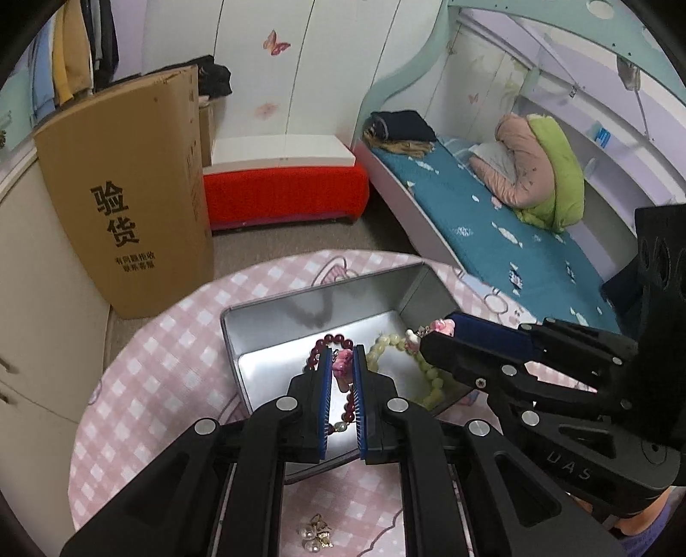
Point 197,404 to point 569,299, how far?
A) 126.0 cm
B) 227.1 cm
A) 126.0 cm

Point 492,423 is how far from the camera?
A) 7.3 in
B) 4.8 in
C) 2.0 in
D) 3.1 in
A) 7.3 in

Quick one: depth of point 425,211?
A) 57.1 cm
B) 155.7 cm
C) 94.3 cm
C) 94.3 cm

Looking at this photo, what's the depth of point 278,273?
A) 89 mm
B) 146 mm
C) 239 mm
C) 239 mm

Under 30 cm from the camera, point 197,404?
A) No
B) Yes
B) Yes

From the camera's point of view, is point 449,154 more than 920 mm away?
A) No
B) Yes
B) Yes

